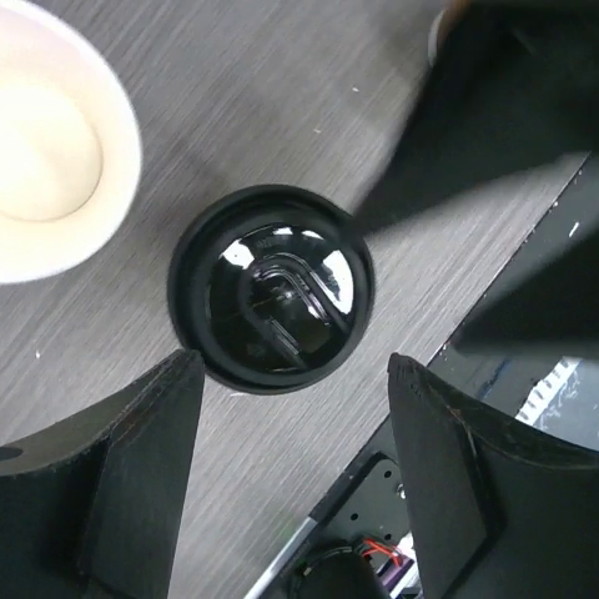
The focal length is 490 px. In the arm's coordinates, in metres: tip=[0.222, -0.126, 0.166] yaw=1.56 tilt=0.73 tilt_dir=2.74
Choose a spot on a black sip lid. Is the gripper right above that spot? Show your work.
Black sip lid: at (271, 286)
Where the gripper would land: (255, 323)
Offset right in the image ≈ 0.007 m
Offset up in the image ≈ 0.015 m
Image right, in the arm's axes = (cos(yaw), sin(yaw)) = (cos(1.56), sin(1.56)) = (0.011, 1.000)
Image up, in the arm's axes = (-sin(yaw), cos(yaw)) = (-1.000, 0.011)
Move = offset right × image right + offset up × image up = 0.007 × (0.011, 1.000) + 0.015 × (-1.000, 0.011) = (-0.015, 0.007) m
Goal = tip + move = (0.222, -0.126) + (-0.015, 0.007) = (0.207, -0.119) m
Distance to move = √((-0.015)² + 0.007²) = 0.017 m
Lined up (within 0.02 m)? 0.017 < 0.02, so yes
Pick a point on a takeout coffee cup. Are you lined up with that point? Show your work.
Takeout coffee cup: at (24, 152)
Where the gripper would land: (255, 323)
Offset right in the image ≈ -0.089 m
Offset up in the image ≈ 0.069 m
Image right, in the arm's axes = (cos(yaw), sin(yaw)) = (cos(1.56), sin(1.56)) = (0.011, 1.000)
Image up, in the arm's axes = (-sin(yaw), cos(yaw)) = (-1.000, 0.011)
Move = offset right × image right + offset up × image up = -0.089 × (0.011, 1.000) + 0.069 × (-1.000, 0.011) = (-0.070, -0.088) m
Goal = tip + move = (0.222, -0.126) + (-0.070, -0.088) = (0.152, -0.214) m
Distance to move = √((-0.070)² + (-0.088)²) = 0.112 m
Lined up (within 0.02 m)? 0.112 ≥ 0.02, so no
